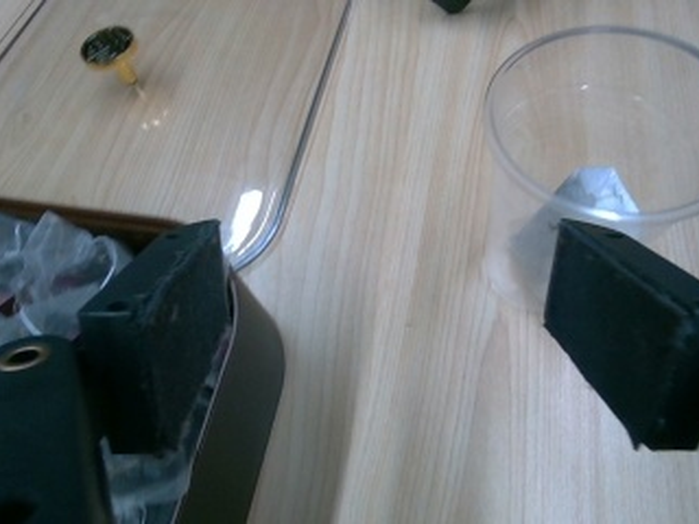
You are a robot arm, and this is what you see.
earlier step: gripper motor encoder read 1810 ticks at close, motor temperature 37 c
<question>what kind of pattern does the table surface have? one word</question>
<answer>woodgrain</answer>
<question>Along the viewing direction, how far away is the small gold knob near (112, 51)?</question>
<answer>27.3 centimeters</answer>
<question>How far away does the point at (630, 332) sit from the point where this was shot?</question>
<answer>7.8 centimeters</answer>
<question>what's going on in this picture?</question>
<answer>a gripper with dark fingers is over a pale wooden table, with a clear plastic cup on the right, a dark bin of clear plastic stuff on the left and a small gold knob near the top left.</answer>
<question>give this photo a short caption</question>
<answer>gripper above a cup and bin</answer>
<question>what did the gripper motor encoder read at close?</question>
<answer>1810 ticks</answer>
